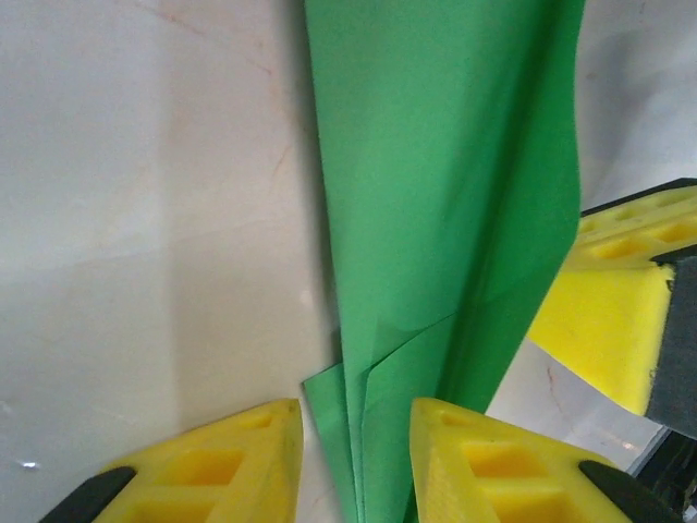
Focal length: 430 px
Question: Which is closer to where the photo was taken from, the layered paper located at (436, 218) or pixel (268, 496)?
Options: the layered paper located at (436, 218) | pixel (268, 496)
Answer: pixel (268, 496)

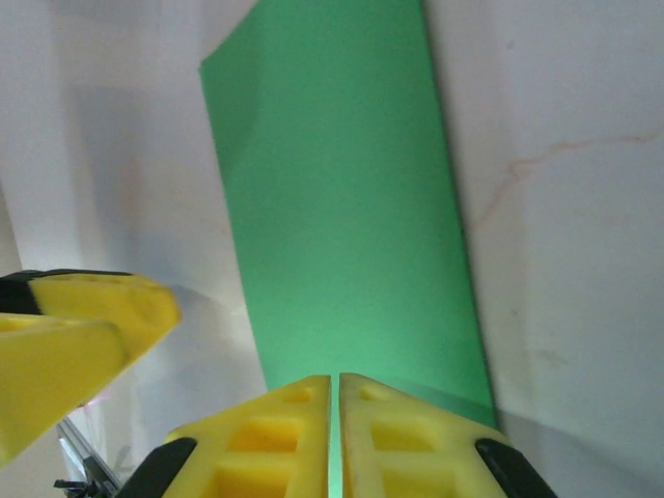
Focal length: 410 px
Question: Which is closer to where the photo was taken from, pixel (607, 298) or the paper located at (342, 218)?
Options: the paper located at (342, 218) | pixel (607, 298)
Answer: pixel (607, 298)

